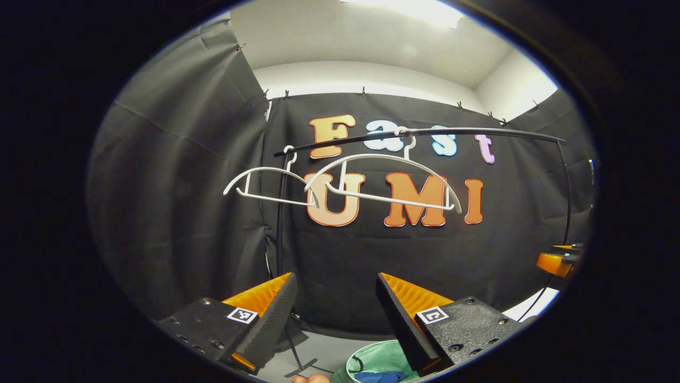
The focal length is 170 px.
Input: What's the depth to pixel (430,220)?
(1) 444mm
(2) 781mm
Output: 2
Input: How far is pixel (477,153) from where the picture was taken?
(1) 493mm
(2) 798mm
(3) 305mm
(4) 188mm
Output: 2
Input: Looking at this photo, what's the depth of pixel (230,147)?
(1) 372mm
(2) 648mm
Output: 2
Input: distance from camera to pixel (420,185)?
(1) 403mm
(2) 814mm
(3) 99mm
(4) 200mm
Output: 2
Input: What's the depth of pixel (333,262) in this frame?
(1) 438mm
(2) 1545mm
(3) 2903mm
(4) 823mm
Output: 4
